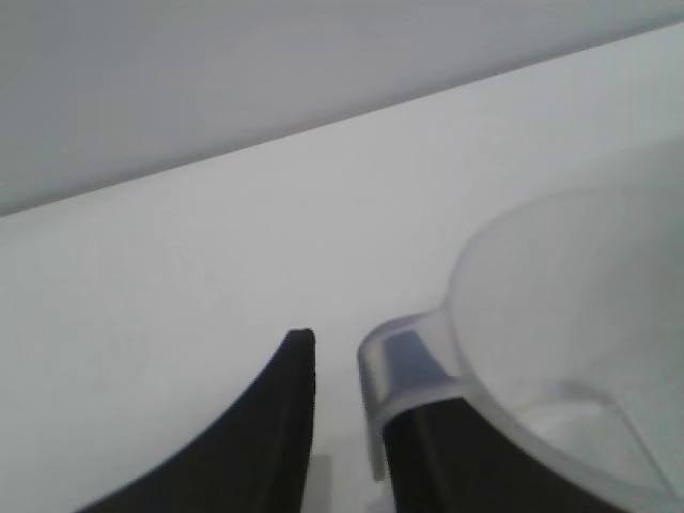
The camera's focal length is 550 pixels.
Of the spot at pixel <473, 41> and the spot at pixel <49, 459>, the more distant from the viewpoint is the spot at pixel <473, 41>.
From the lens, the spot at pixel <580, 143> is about 28.8 cm away.
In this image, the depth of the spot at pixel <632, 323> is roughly 19.7 cm.
